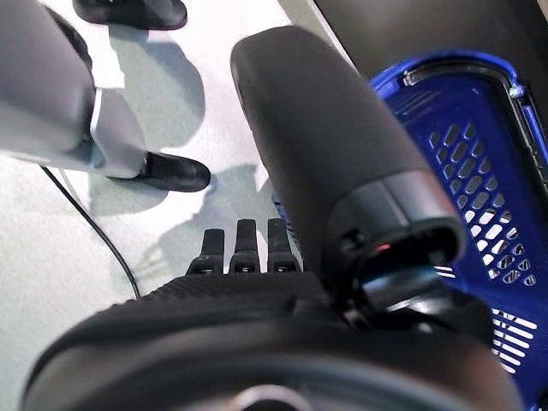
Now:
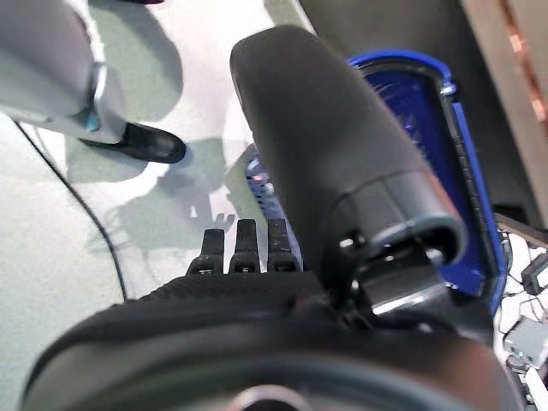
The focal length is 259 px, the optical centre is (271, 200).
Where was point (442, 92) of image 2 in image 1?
[508, 94]
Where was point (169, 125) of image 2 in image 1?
[192, 152]
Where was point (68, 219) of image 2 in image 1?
[91, 256]
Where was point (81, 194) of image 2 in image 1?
[103, 227]
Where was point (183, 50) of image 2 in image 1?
[205, 74]
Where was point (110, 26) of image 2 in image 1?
[133, 56]
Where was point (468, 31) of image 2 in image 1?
[536, 22]
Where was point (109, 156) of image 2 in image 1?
[132, 189]
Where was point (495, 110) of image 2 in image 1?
out of view
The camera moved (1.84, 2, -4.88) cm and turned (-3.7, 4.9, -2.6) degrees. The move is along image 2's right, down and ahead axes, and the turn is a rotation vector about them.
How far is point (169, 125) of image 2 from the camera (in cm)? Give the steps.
Match in image 1: (192, 152)
Lens distortion: small
Without the rotation = (192, 152) rotated by (3.7, -4.9, 2.6) degrees = (168, 128)
Disparity in y = 128 - 125 = 3 px, too small to triangulate
Depth by eye ≈ 53.9 cm
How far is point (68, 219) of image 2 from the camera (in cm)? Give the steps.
Match in image 1: (91, 256)
Lens distortion: small
Without the rotation = (91, 256) rotated by (3.7, -4.9, 2.6) degrees = (56, 233)
Disparity in y = 233 - 219 = 14 px
Pixels from centre = 233 - 200 = 33 px
Depth = (focal length × move down - pixels from centre × move ahead) / disparity = (259 × 2 - 33 × (-4.88)) / 14 = (518 - (-161.04)) / 14 = 679.04 / 14 = 48.5 cm
